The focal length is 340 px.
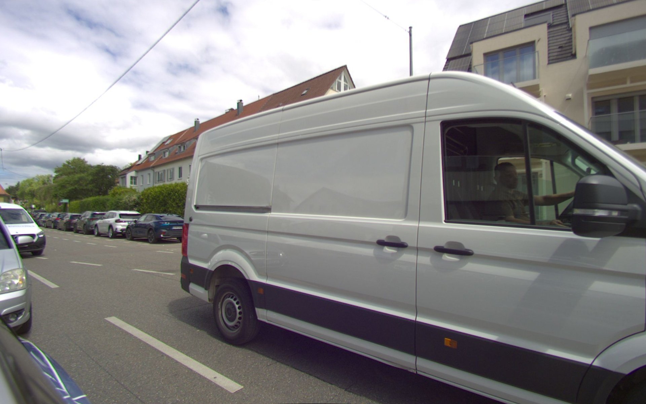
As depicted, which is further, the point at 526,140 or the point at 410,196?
the point at 410,196

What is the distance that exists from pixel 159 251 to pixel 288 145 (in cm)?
1197

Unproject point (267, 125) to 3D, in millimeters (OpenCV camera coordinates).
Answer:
(-531, -779, 3558)

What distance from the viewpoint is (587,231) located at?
5.97 ft

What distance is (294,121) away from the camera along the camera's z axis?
10.9ft

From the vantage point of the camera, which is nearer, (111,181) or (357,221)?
(357,221)

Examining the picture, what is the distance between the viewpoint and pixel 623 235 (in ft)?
5.65

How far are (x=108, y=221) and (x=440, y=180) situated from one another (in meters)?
22.1

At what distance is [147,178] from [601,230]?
176 ft

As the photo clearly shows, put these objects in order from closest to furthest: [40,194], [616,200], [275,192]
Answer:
[616,200] → [275,192] → [40,194]

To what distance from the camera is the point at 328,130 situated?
3.02 meters

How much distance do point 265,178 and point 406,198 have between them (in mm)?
1576

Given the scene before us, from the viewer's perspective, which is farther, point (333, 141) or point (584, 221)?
point (333, 141)

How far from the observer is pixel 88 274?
8054 mm

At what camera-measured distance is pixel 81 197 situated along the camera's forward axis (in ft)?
151

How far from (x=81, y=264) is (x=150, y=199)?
16651 mm

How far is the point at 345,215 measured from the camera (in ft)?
9.16

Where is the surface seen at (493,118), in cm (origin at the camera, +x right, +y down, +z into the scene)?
(120, -55, 229)

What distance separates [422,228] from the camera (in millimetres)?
2336

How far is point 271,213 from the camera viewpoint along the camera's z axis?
333cm

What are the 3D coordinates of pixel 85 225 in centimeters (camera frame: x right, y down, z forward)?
(-1595, 161, 2306)

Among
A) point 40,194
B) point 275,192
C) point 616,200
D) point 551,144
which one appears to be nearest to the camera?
point 616,200

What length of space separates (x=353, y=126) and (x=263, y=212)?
127 centimetres
